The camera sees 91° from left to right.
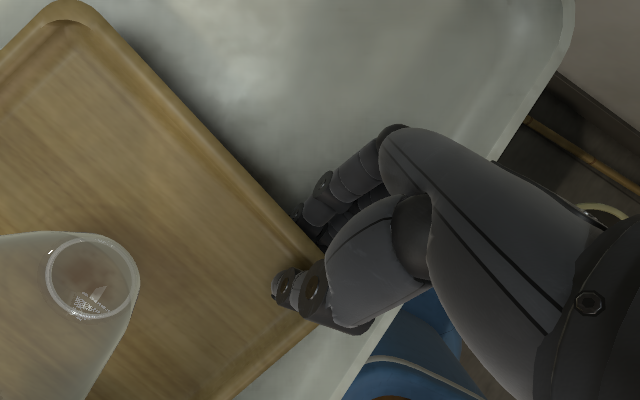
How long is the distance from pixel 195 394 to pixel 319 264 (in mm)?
128

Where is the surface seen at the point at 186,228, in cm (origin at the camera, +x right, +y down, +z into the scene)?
(-7.1, 1.5, 16.8)

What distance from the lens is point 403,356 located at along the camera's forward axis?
54.2 cm

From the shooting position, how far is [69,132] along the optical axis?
0.512 ft

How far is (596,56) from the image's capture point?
2.312 feet

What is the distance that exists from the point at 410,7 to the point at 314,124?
85 millimetres

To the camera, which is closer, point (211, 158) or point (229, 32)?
point (211, 158)

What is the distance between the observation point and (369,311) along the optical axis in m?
0.10

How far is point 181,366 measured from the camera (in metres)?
0.18

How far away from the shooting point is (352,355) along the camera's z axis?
0.661 ft

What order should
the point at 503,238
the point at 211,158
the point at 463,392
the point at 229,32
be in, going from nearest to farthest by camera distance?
the point at 503,238 → the point at 211,158 → the point at 229,32 → the point at 463,392

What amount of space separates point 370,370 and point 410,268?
1.586 feet

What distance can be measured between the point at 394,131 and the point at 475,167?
50mm

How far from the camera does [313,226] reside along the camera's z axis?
17.6 centimetres

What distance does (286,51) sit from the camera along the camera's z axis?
0.590 feet

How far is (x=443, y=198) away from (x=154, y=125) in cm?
14.3

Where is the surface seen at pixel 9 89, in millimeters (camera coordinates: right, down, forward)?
(-145, -52, 148)

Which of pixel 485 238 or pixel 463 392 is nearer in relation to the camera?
pixel 485 238

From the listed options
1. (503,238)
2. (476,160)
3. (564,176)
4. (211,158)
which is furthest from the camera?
(564,176)

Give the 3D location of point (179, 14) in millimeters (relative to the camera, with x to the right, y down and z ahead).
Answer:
(-76, -101, 172)

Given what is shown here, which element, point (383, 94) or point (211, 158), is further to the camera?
point (383, 94)

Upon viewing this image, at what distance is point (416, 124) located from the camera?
19.3cm

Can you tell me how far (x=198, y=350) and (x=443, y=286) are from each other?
159mm
